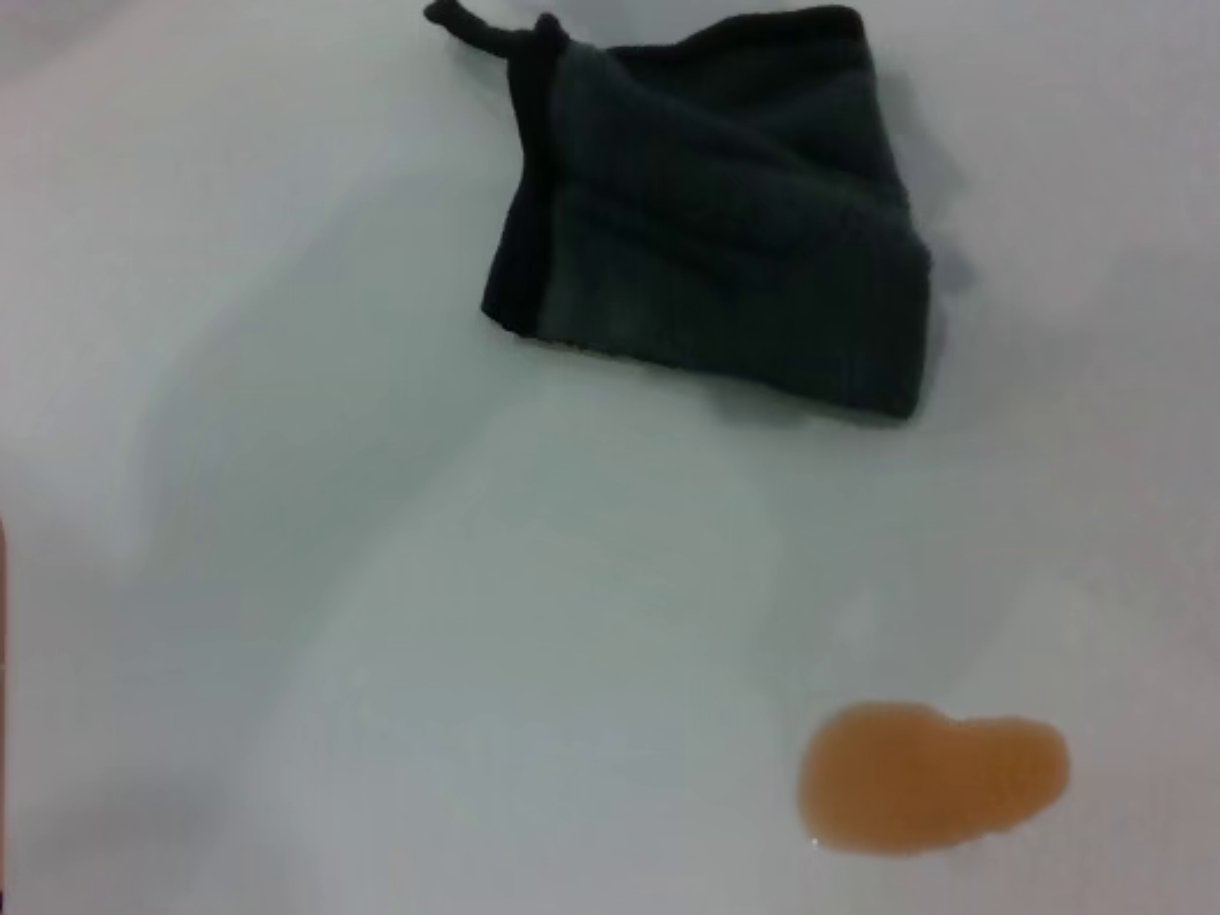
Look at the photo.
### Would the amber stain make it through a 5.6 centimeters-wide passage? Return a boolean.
True

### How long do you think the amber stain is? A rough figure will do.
5 centimeters.

